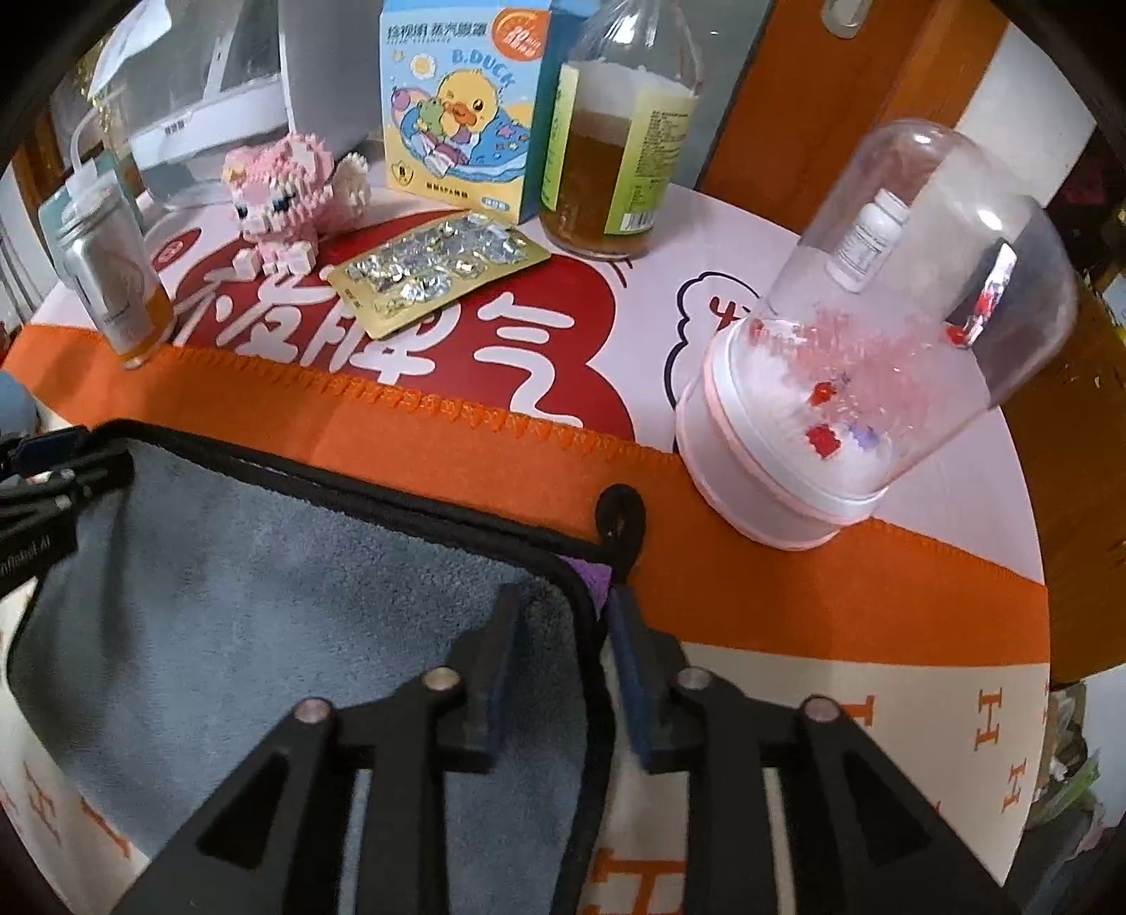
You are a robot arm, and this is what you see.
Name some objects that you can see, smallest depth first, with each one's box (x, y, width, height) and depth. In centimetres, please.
1. white pill bottle: [826, 189, 84, 103], 7.9 cm
2. pink block figurine: [222, 134, 148, 145], 16.0 cm

